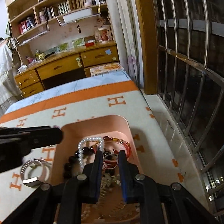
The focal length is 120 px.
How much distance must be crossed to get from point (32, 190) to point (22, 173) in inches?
1.78

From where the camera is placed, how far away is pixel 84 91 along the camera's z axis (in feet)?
1.377

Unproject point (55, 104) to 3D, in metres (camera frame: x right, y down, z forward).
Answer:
(-0.198, -0.031, 0.392)

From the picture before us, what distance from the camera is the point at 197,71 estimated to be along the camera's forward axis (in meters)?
0.390

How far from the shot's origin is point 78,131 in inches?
9.30

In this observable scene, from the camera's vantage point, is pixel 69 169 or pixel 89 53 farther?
pixel 89 53

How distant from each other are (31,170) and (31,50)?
178.9 centimetres

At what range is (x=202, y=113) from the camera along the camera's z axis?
414 millimetres

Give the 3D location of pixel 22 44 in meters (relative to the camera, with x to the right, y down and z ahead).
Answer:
(-1.070, -0.861, 0.990)

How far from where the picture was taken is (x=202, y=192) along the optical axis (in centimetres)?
33.3

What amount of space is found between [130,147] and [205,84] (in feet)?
1.350

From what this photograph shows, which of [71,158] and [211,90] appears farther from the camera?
[211,90]

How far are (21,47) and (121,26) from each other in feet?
4.160

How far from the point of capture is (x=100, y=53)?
1.001m

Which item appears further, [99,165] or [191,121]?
[191,121]

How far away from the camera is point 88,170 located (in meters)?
0.085

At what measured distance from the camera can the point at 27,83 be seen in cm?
108.2
